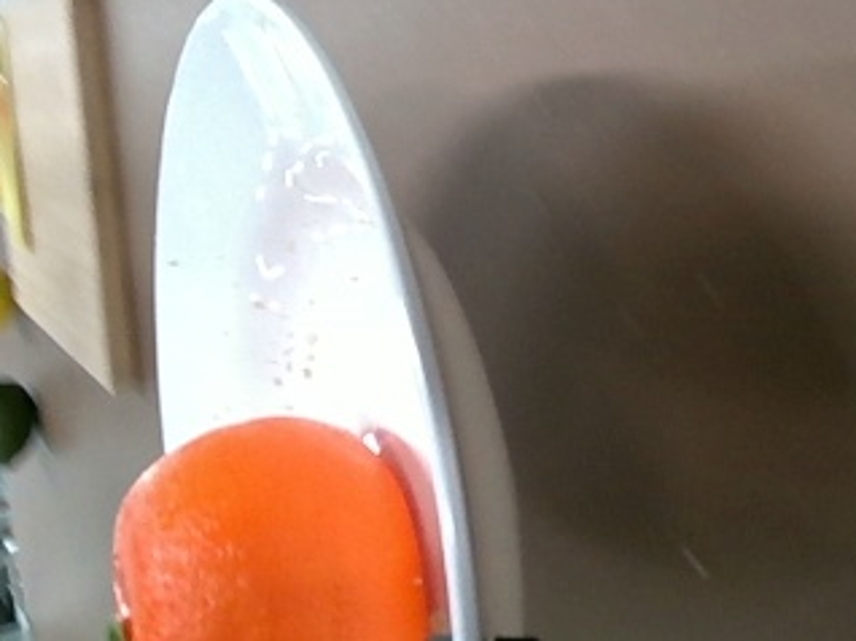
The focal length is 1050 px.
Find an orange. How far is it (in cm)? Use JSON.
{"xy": [267, 550], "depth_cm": 19.5}
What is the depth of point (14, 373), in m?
1.049
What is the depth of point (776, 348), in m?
0.195
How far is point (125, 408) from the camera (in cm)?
65.3
